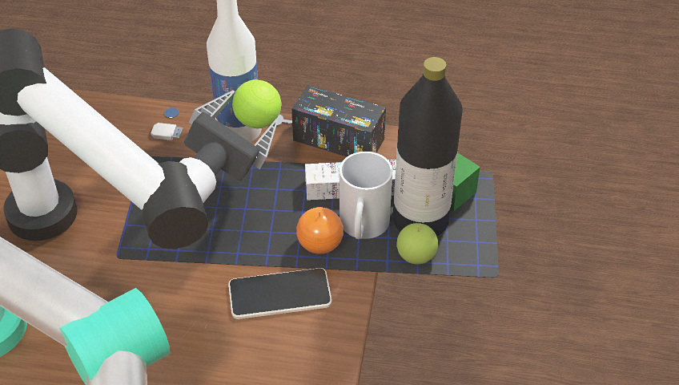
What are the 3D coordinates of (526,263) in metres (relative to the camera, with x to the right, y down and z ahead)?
(0.468, 0.178, 2.511)

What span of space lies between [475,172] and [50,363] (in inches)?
27.21

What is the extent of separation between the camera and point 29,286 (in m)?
1.171

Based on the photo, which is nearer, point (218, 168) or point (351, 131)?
point (218, 168)

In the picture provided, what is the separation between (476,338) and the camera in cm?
235.7

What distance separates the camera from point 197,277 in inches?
58.73

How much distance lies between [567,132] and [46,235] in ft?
5.626

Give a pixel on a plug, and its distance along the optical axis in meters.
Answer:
(166, 131), 1.691 meters

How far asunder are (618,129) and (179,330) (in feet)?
5.849

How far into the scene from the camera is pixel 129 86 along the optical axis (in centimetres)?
296.5

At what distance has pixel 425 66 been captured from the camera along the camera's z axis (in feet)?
4.395

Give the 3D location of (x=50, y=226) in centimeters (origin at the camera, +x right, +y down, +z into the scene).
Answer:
(-43.8, 5.2, 152.2)

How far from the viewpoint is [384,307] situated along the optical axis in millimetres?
2418

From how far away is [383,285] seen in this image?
2463 millimetres

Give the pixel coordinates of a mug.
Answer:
(365, 204)

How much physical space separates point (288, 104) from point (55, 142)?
4.197 feet

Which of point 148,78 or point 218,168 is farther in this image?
point 148,78

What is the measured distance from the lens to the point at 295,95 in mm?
2940

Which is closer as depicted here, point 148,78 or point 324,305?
point 324,305
